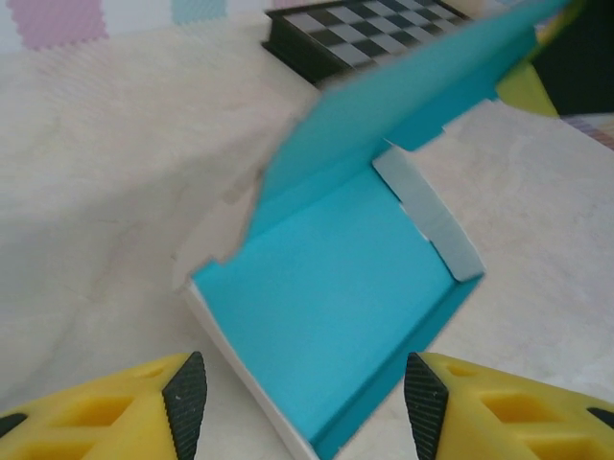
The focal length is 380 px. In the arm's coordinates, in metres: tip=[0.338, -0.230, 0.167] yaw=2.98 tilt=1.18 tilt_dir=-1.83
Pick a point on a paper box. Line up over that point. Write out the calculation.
Paper box: pixel (336, 278)
Going straight down, the gripper lands: below the image
Offset right in the image ≈ 0.051 m
Offset up in the image ≈ 0.113 m
Image right, in the arm's axes = (cos(yaw), sin(yaw)) = (cos(2.98), sin(2.98)) = (-0.987, 0.161)
Image up, in the arm's axes = (-sin(yaw), cos(yaw)) = (-0.161, -0.987)
Move = offset right × image right + offset up × image up = 0.051 × (-0.987, 0.161) + 0.113 × (-0.161, -0.987) = (-0.069, -0.103) m
Target = tip + move = (0.338, -0.230) + (-0.069, -0.103) = (0.269, -0.333) m
Length of the move = √((-0.069)² + (-0.103)²) = 0.124 m
Lined up already (within 0.02 m)? 0.124 ≥ 0.02, so no
